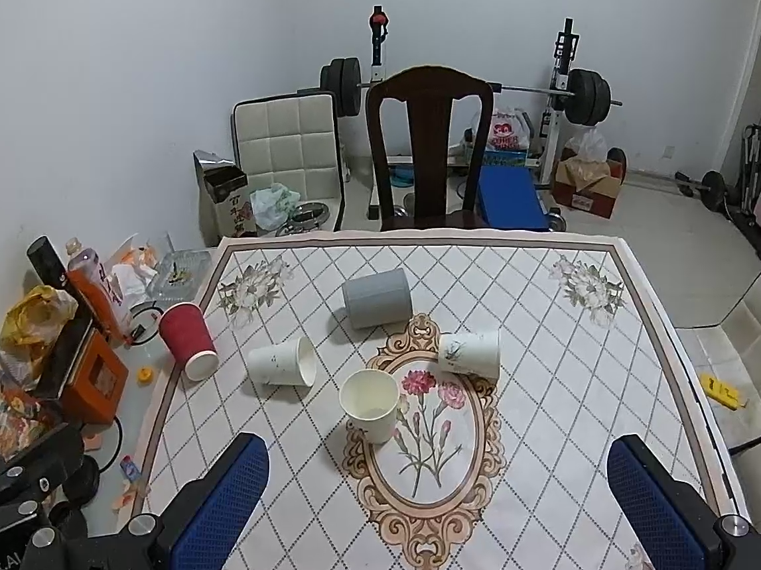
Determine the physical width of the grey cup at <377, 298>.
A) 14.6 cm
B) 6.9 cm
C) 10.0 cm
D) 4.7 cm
C)
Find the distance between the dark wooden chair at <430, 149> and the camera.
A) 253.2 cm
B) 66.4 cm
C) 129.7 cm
C)
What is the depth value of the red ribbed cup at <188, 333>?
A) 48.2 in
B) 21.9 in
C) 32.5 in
B)
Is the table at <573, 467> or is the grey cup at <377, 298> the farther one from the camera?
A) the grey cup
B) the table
A)
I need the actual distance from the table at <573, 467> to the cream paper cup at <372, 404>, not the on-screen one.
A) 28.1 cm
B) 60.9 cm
A)
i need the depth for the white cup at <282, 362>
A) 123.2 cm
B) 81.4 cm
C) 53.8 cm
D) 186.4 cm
C)
